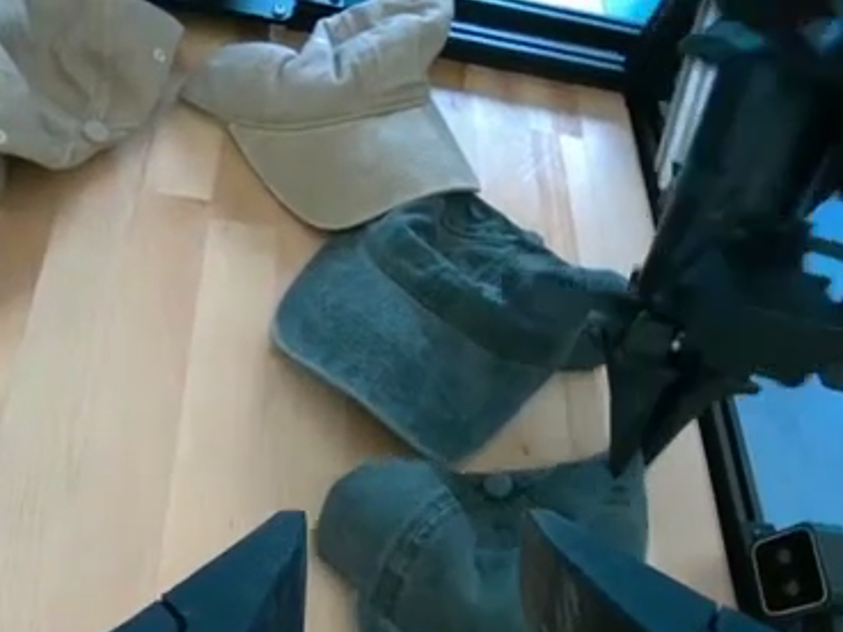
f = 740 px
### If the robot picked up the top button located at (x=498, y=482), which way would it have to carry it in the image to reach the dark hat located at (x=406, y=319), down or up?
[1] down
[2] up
[2]

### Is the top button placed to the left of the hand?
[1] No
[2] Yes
[1]

